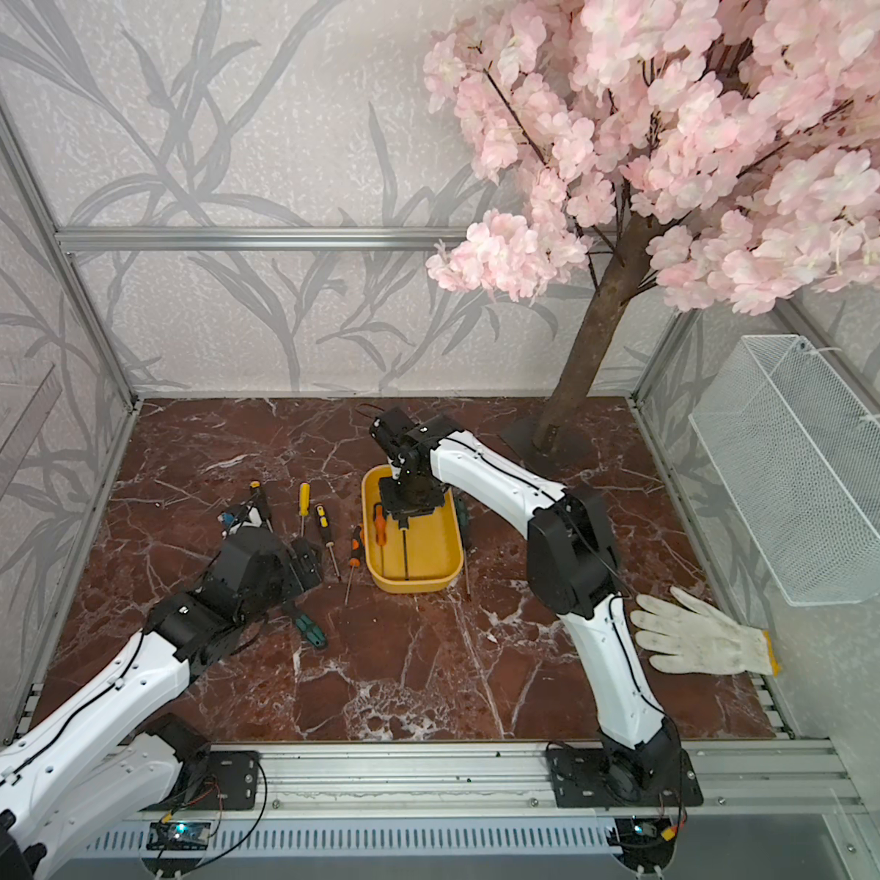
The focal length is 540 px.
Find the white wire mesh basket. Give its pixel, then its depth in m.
(823, 490), 0.643 m
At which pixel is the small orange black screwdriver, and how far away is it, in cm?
(357, 534), 98.2 cm
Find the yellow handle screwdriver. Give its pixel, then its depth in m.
(304, 493), 1.045 m
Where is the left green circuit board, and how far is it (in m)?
(171, 835), 0.716 m
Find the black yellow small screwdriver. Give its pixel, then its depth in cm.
(324, 519), 100.2 cm
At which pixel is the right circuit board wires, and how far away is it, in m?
(646, 843), 0.730 m
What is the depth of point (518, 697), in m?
0.82
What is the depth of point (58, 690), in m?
0.83
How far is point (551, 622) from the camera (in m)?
0.90
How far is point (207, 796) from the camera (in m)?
0.70
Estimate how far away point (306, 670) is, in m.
0.85
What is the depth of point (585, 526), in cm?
62.4
